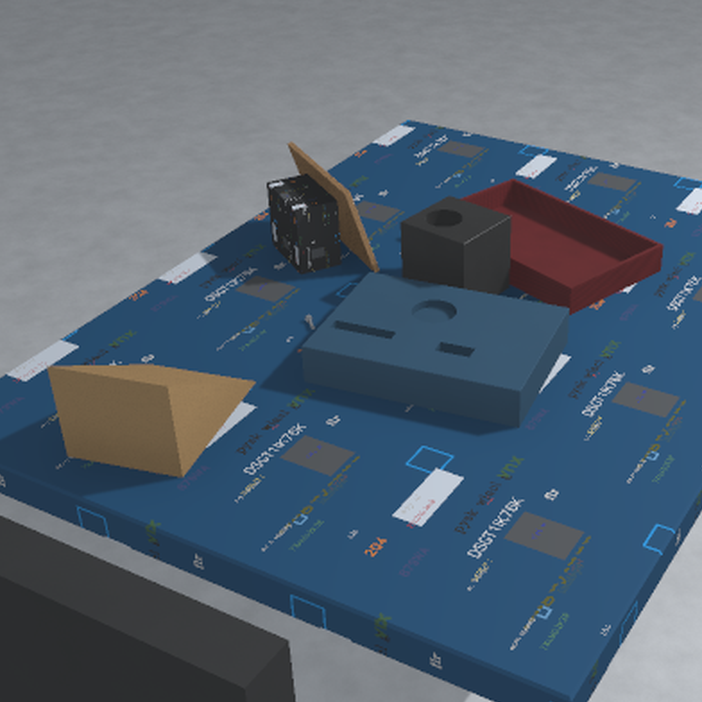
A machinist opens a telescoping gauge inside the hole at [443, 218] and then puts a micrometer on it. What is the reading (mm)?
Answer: 33 mm
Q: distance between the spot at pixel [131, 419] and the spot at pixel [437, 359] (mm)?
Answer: 228 mm
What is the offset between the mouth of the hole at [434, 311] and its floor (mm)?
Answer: 7 mm
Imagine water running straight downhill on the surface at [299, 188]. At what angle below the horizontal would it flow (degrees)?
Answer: 0°
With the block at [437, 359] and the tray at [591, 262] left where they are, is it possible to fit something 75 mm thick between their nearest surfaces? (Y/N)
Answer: N
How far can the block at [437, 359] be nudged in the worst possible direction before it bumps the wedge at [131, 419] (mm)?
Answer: 37 mm
